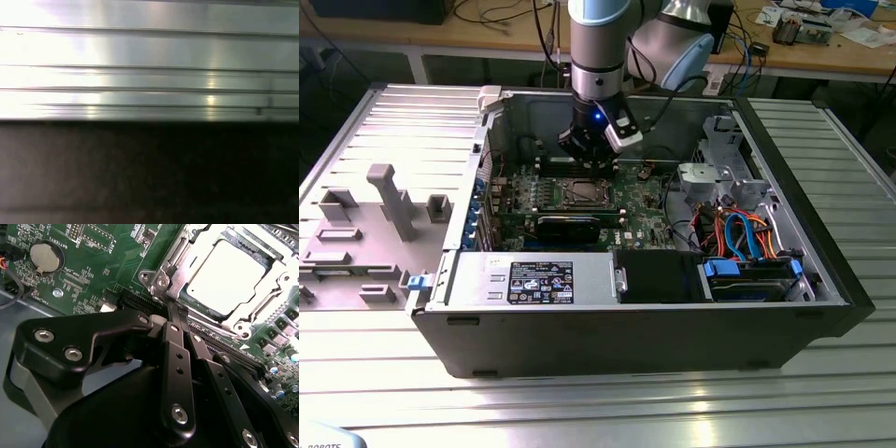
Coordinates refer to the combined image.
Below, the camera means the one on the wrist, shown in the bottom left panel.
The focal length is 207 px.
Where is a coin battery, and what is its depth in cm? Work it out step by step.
Pixel: (46, 258)
Opposite edges: (31, 262), (61, 251)
Span in the image = sqrt((61 - 31)^2 + (262 - 251)^2) = 32 px
Physical span ≈ 2.3 cm
Depth = focal length * physical span / span in the image = 207 * 2.3 / 32 = 14.9 cm
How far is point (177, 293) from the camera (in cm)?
14.7
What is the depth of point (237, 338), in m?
0.171
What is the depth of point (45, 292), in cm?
16.1
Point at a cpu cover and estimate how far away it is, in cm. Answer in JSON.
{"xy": [171, 269], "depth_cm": 14.0}
